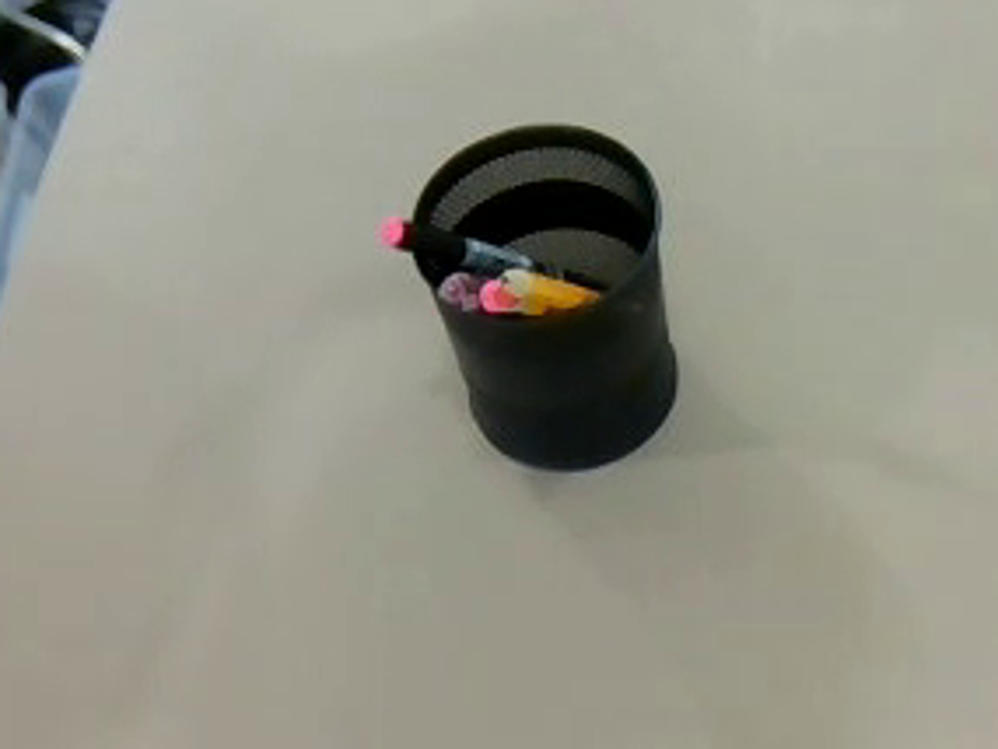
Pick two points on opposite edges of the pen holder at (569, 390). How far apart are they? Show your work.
Actual span ≈ 12.5 cm
Edge pixels: (516, 129), (599, 462)
Span in pixels = √((599 - 516)² + (462 - 129)²) = 343 px
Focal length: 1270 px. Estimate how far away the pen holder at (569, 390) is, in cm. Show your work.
Depth = focal length · actual span / span in pixels = 1270 · 12.5 / 343 = 46.3 cm
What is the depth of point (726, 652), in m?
0.441
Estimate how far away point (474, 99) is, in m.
0.564
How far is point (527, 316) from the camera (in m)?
0.398
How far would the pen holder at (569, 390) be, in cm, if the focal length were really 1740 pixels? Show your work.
Depth = focal length · actual span / span in pixels = 1740 · 12.5 / 343 = 63.4 cm
